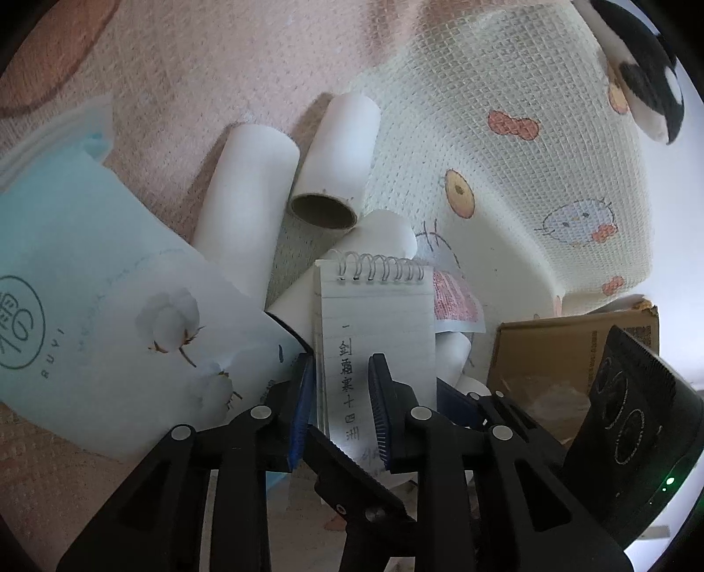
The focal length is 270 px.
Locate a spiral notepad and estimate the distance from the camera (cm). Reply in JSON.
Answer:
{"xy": [378, 316], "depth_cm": 12.1}

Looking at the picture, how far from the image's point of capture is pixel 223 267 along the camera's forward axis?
0.110m

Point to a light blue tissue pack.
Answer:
(96, 308)

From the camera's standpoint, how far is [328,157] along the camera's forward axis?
0.153m

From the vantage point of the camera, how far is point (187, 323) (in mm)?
76

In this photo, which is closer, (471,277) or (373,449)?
(373,449)

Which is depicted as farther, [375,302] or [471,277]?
[471,277]

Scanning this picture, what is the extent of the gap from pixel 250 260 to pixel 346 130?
113 millimetres

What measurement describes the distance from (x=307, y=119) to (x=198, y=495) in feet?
0.759

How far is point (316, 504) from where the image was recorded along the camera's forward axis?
0.158m

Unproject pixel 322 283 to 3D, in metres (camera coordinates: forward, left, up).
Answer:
(0.115, 0.010, 0.004)

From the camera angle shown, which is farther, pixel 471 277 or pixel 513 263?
pixel 513 263

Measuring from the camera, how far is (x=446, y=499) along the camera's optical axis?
45 mm

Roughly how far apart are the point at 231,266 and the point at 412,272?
0.084 meters

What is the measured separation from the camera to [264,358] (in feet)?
0.350

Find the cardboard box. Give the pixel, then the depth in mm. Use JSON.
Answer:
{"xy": [554, 365], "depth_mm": 196}

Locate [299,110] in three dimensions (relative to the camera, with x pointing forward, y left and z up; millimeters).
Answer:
(173, 37, 142)

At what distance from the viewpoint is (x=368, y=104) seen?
6.51 inches

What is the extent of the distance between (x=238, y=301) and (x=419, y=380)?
0.308ft

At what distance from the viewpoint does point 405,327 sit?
4.93 inches
